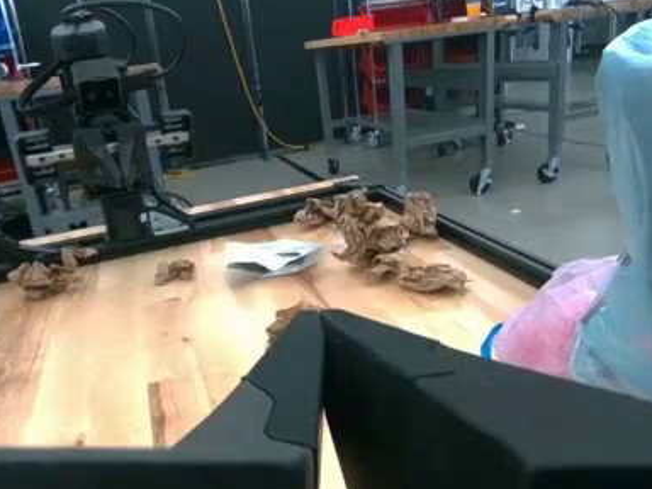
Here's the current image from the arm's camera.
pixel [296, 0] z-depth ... 4.703 metres
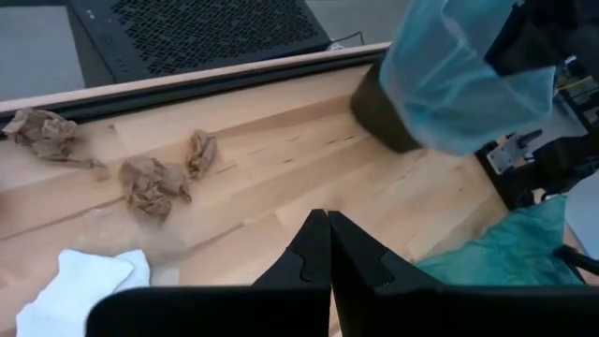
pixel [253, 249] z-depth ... 0.381 metres
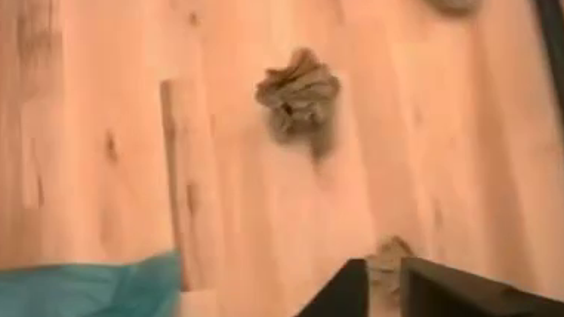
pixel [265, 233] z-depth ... 0.424 metres
